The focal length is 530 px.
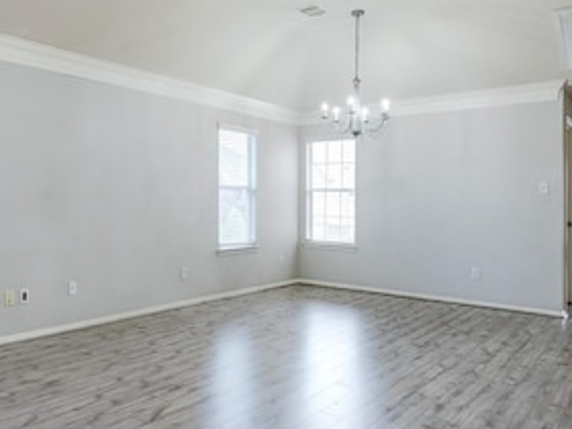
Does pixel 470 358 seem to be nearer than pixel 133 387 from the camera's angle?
No

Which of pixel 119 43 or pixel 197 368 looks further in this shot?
pixel 119 43

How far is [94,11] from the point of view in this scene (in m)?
4.17

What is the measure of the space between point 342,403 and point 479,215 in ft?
12.8

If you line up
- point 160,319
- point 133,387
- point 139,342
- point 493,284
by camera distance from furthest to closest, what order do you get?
point 493,284
point 160,319
point 139,342
point 133,387

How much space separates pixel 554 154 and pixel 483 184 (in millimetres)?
764

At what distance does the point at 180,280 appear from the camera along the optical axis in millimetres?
5936

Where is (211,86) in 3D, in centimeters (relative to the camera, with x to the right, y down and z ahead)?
(-92, -150, 616)

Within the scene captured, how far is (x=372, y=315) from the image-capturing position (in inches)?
232

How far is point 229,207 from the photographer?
22.0ft

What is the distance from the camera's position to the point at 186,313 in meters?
5.61

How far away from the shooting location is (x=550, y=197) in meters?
6.23

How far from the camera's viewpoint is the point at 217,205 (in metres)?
6.45

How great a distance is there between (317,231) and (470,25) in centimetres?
341

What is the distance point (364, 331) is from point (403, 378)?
1282 millimetres

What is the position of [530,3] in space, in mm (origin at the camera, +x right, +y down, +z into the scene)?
(2021, -1819, 4922)

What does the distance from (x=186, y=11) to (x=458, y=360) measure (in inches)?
144

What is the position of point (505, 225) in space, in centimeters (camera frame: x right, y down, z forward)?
(237, 11, 649)

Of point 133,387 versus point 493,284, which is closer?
point 133,387

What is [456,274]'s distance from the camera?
677cm

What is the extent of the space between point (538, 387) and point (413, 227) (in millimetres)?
3236

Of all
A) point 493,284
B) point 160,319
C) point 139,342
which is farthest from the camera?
point 493,284

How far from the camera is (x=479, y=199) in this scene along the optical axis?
663cm
